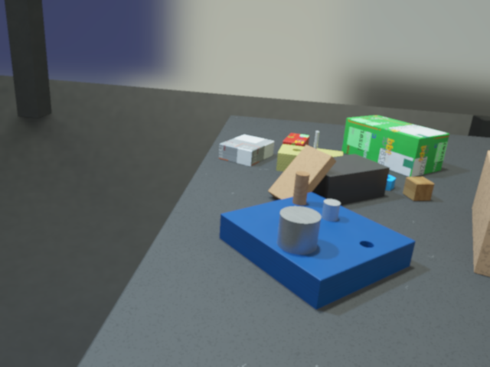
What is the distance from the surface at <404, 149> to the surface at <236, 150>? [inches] 9.3
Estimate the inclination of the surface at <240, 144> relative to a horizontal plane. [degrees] 2
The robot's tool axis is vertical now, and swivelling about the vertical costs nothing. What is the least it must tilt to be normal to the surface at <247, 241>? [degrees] 90
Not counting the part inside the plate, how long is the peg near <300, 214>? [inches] 1.0
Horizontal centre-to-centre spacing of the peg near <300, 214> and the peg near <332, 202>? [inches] 2.6
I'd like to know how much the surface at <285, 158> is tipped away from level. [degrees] 90
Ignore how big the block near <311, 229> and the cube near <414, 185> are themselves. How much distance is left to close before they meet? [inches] 5.5
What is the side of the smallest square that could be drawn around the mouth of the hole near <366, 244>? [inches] 0.5
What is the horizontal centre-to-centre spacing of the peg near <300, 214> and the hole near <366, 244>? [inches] 2.3
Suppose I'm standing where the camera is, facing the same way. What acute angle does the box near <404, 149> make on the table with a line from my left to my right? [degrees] 55
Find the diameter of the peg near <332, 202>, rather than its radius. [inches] 0.6
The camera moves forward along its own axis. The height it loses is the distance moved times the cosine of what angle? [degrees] 70
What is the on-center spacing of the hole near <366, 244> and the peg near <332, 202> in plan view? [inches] 2.1
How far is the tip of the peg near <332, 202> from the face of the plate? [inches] 0.6
